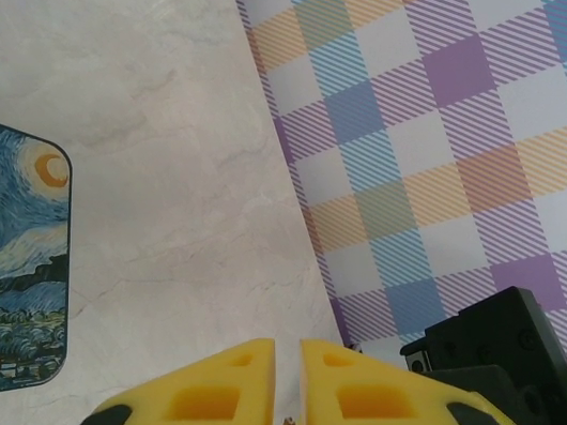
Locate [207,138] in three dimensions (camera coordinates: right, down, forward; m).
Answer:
(-0.095, -0.092, 0.520)

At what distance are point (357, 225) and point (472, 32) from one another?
358mm

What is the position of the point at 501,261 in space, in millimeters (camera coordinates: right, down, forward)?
(345, 78, 663)

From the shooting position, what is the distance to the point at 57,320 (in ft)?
0.70

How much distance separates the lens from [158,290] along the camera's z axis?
38.3 centimetres

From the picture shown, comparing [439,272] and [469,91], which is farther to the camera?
[439,272]

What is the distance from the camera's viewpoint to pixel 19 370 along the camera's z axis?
19.3cm

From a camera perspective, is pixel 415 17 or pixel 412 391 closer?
pixel 412 391

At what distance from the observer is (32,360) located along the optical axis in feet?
0.65

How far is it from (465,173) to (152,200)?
494 millimetres

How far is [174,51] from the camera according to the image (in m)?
0.51

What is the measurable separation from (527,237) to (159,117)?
564mm

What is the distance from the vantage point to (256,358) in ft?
0.26

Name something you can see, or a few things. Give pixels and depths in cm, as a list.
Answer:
- box [2,264]: 19.8 cm

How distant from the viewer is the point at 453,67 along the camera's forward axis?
0.65 metres

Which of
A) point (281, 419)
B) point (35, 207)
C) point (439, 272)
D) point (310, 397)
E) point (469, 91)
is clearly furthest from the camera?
point (439, 272)

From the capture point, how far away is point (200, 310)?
0.42m

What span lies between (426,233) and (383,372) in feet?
2.19
